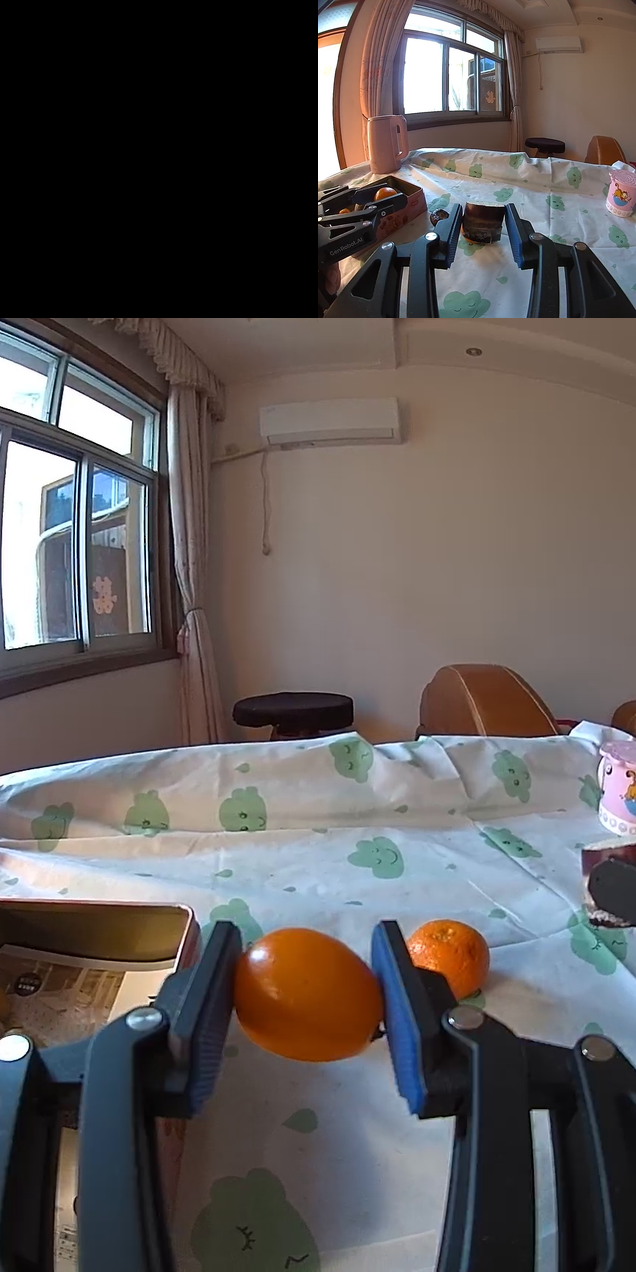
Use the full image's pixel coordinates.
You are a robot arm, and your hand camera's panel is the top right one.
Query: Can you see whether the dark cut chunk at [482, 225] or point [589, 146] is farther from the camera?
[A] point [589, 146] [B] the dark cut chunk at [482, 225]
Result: A
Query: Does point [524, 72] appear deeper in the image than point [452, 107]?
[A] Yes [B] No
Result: A
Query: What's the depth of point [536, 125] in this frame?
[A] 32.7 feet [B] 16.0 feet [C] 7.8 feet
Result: C
